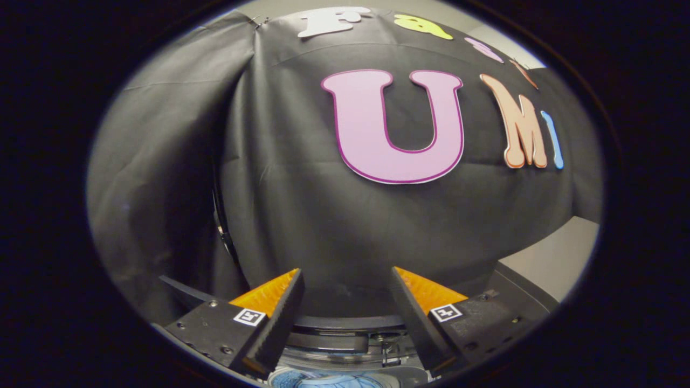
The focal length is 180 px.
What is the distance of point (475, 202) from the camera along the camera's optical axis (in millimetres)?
211

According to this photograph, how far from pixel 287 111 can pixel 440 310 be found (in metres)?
0.305

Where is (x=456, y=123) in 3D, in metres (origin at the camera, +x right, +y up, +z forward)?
(0.137, 0.114, 0.174)

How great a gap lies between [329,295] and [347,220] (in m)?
0.159

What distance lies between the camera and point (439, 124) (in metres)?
0.183

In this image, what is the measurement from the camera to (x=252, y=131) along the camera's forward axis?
230 mm

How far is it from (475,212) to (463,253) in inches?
2.94

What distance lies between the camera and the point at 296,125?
0.224m

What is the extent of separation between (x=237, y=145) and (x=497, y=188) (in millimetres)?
422

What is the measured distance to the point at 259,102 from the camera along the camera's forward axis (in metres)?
0.221

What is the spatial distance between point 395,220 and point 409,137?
12.7 centimetres

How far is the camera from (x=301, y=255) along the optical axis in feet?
0.835

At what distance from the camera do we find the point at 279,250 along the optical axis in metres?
0.258

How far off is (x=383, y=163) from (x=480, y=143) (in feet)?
0.517

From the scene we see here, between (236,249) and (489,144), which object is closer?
(489,144)

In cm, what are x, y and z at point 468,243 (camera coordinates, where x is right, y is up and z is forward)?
(18.4, -7.5, 22.0)

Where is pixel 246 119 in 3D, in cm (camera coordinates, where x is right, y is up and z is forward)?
(-16.9, 15.4, 22.5)

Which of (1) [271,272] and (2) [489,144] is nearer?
(2) [489,144]

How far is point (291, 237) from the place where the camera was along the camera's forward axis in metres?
0.252

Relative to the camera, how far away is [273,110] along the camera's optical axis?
0.224 meters
